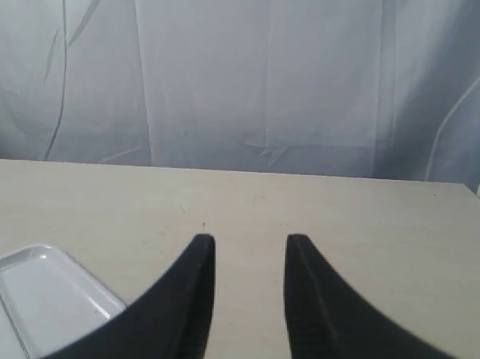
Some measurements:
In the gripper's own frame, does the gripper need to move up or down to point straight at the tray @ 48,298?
down
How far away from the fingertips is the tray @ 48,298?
378 mm
